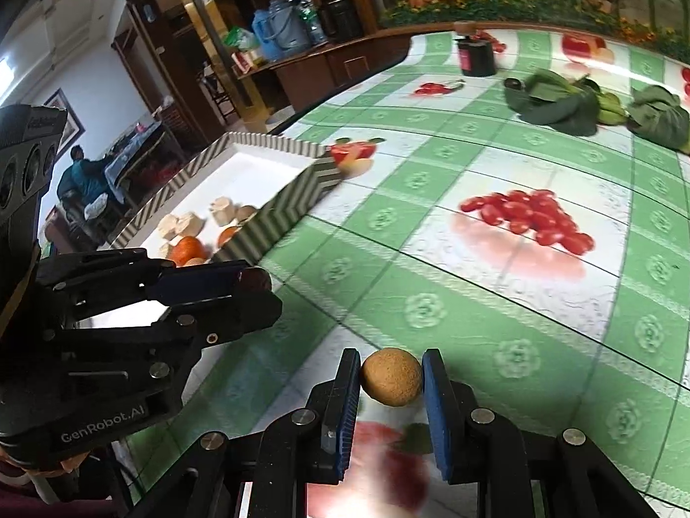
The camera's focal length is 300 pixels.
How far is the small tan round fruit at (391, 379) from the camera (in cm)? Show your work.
Real size: about 2.3 cm
Opposite edges: (391, 347), (391, 405)
Size in the image = 405 - 347 = 58 px
Distance from the camera = focal length * real size / size in the image = 300 * 2.3 / 58 = 11.9 cm
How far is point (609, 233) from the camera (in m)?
0.16
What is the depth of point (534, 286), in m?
0.16
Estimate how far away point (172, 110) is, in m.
2.62
